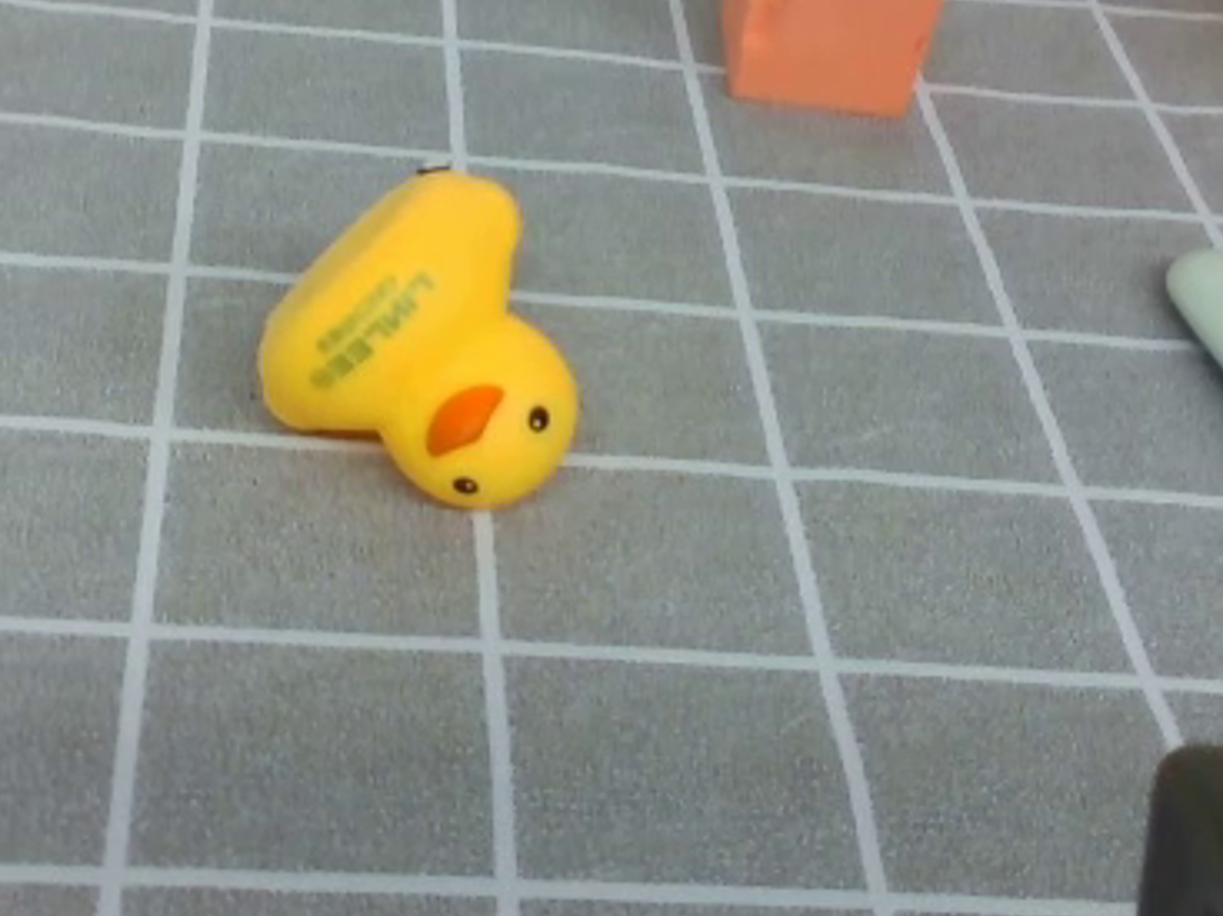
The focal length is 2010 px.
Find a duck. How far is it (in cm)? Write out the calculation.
Pixel: (391, 341)
Opposite edges: (311, 267), (575, 393)
Apparent span = √((575 - 311)² + (393 - 267)²) = 293 px
Real span ≈ 4.4 cm
Distance = focal length · real span / apparent span = 2010 · 4.4 / 293 = 30.2 cm
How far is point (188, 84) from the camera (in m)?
0.384
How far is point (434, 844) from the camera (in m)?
0.260
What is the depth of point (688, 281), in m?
0.361
